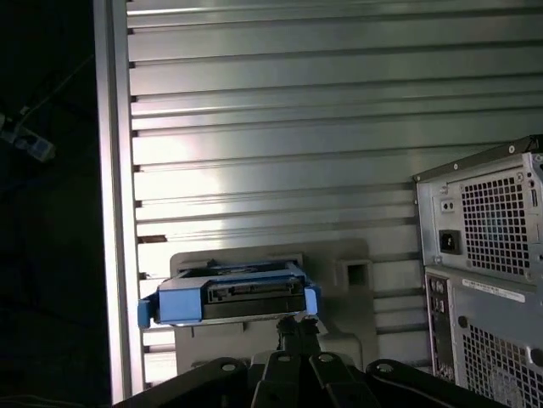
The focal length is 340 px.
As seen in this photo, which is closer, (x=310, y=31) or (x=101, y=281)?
(x=310, y=31)

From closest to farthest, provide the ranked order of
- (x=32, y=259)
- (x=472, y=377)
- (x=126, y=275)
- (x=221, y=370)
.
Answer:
(x=221, y=370)
(x=472, y=377)
(x=126, y=275)
(x=32, y=259)

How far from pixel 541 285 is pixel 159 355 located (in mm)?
348

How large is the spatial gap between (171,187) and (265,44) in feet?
0.64

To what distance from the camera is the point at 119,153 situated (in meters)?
0.37

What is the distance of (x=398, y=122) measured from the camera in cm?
38.3

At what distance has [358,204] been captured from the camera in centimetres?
37.7

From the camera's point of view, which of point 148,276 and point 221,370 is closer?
point 221,370

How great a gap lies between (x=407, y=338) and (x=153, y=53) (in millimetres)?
431

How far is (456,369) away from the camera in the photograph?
314 millimetres

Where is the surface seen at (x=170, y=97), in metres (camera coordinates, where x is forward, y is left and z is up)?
(0.378, 0.114, 0.125)

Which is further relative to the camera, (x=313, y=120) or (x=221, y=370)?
(x=313, y=120)

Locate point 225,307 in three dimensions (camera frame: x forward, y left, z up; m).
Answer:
(0.215, 0.030, -0.063)

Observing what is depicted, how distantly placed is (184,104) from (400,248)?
29.3 centimetres

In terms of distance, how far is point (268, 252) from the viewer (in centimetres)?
36.7

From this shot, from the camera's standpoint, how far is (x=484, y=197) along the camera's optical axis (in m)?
0.28

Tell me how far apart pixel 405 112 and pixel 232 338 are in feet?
1.04

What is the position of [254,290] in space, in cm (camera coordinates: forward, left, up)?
(21.7, 1.1, -5.3)

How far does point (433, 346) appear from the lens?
35.3cm

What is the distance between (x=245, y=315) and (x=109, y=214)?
230 mm

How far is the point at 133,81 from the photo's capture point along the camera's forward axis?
0.38m

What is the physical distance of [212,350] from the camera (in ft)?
1.16

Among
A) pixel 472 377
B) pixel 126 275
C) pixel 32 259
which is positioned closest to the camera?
pixel 472 377
